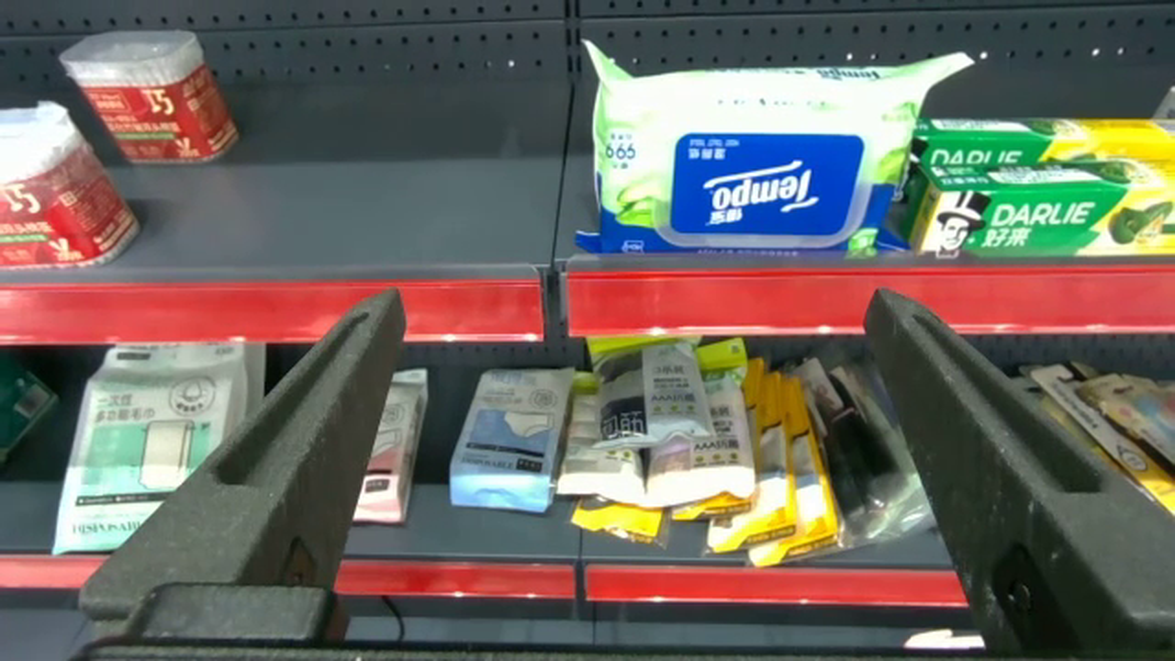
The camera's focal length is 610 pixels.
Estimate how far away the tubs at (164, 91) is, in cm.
44.2
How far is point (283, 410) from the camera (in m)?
0.094
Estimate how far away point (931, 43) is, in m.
0.538
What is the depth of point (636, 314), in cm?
35.1
